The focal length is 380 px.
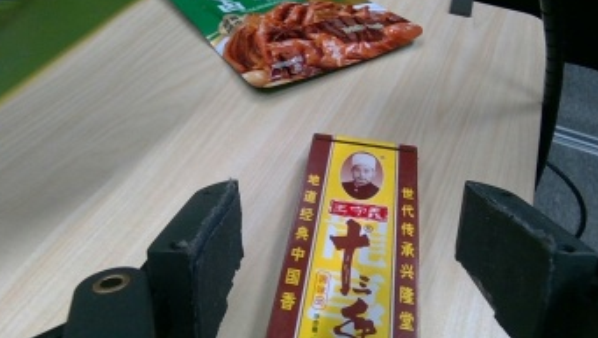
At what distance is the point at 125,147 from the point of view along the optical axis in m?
0.241

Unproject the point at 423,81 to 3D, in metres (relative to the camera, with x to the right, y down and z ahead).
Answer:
(0.096, -0.068, 0.292)

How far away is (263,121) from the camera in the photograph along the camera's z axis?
0.258m

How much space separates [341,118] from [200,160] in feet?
0.318

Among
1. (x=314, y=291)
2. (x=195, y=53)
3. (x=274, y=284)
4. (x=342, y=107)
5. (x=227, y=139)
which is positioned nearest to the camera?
(x=314, y=291)

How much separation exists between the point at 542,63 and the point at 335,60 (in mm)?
177

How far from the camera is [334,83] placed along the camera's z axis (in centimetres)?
28.7

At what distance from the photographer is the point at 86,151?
238 mm

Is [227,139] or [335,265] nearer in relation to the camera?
[335,265]

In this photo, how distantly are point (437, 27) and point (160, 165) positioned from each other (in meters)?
0.273

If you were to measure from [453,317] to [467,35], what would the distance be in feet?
0.871

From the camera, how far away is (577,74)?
4.680ft

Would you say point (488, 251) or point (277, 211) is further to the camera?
point (277, 211)

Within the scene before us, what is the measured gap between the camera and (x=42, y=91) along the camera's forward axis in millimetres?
276

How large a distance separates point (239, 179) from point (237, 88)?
3.42 inches

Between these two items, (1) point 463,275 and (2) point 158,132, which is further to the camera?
(2) point 158,132

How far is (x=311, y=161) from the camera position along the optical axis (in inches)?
7.90

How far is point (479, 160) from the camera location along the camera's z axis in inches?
9.35

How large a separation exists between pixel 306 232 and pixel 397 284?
1.80 inches

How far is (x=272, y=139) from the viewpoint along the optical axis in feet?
0.809

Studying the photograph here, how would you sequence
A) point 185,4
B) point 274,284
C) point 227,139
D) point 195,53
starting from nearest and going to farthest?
point 274,284 < point 227,139 < point 195,53 < point 185,4

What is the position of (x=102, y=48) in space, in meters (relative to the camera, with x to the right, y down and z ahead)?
(-0.157, -0.097, 0.314)

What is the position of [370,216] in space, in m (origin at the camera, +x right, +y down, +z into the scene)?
(0.034, 0.022, 0.178)
